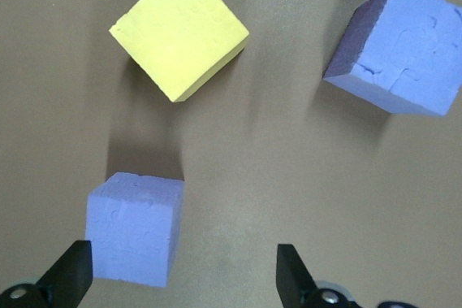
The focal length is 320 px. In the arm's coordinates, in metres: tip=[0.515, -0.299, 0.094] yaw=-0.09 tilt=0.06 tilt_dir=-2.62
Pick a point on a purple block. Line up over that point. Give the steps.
Purple block: at (135, 227)
Where the gripper would land: (198, 200)
Gap right in the image ≈ -0.038 m
Gap up in the image ≈ 0.000 m
Image right, in the arm's axes = (cos(yaw), sin(yaw)) = (cos(-0.09), sin(-0.09)) = (0.996, -0.090)
Image up, in the arm's axes = (-sin(yaw), cos(yaw)) = (0.090, 0.996)
Move = gap right × image right + gap up × image up = -0.038 × (0.996, -0.090) + 0.000 × (0.090, 0.996) = (-0.038, 0.003) m
New position = tip + move = (0.515, -0.299) + (-0.038, 0.003) = (0.477, -0.296) m
Distance to move = √((-0.038)² + 0.003²) = 0.038 m
Lined up to begin with (within 0.02 m)? 0.038 ≥ 0.02, so no
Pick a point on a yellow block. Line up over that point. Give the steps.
Yellow block: at (179, 28)
Where the gripper would land: (198, 200)
Gap right in the image ≈ -0.004 m
Gap up in the image ≈ 0.126 m
Image right, in the arm's axes = (cos(yaw), sin(yaw)) = (cos(-0.09), sin(-0.09)) = (0.996, -0.090)
Image up, in the arm's axes = (-sin(yaw), cos(yaw)) = (0.090, 0.996)
Move = gap right × image right + gap up × image up = -0.004 × (0.996, -0.090) + 0.126 × (0.090, 0.996) = (0.007, 0.126) m
New position = tip + move = (0.515, -0.299) + (0.007, 0.126) = (0.522, -0.173) m
Distance to move = √(0.007² + 0.126²) = 0.126 m
Lined up to begin with (within 0.02 m)? 0.126 ≥ 0.02, so no
